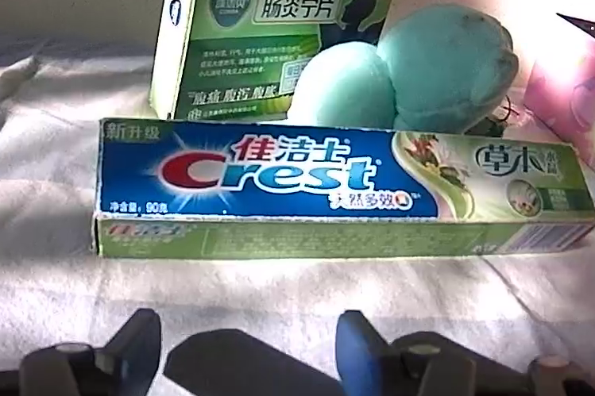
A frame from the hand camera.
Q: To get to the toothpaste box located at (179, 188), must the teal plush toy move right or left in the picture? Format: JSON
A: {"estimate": "left"}
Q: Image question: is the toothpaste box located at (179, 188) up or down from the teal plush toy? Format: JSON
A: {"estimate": "down"}
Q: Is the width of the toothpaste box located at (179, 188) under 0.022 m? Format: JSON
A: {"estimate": false}
